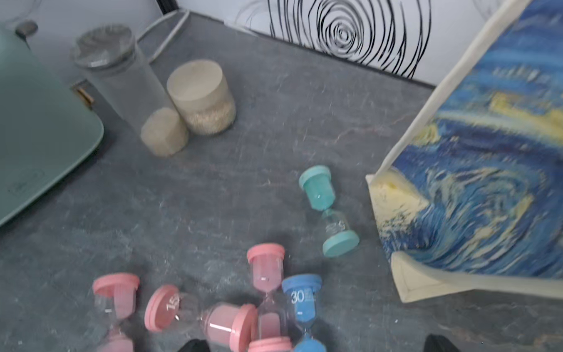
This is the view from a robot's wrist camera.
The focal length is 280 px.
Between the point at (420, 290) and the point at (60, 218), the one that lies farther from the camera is the point at (60, 218).
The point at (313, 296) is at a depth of 27.7 centimetres.
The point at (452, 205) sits 25.2 centimetres from the camera.
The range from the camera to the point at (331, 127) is 43.5 centimetres.
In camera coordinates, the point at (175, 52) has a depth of 59.2 centimetres.
